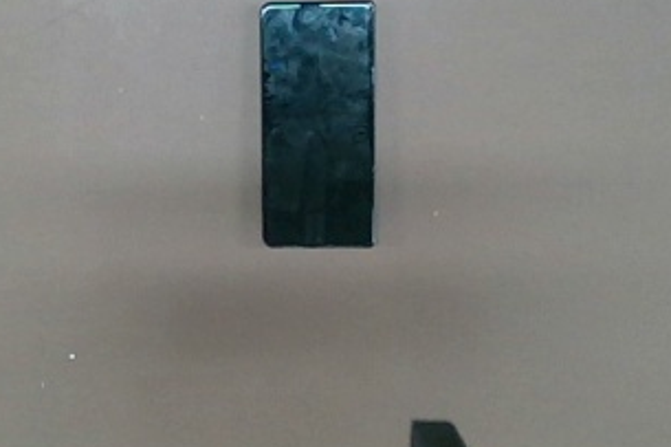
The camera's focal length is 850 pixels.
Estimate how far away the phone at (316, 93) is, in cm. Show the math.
Real span ≈ 15.4 cm
Edge pixels: (316, 3), (316, 245)
Span in pixels = 245 − 3 = 242 px
Distance from the camera = focal length × real span ÷ span in pixels = 850 × 15.4 ÷ 242 = 54.1 cm
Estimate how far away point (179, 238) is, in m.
0.561
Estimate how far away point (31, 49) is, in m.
0.552
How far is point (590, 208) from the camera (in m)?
0.546
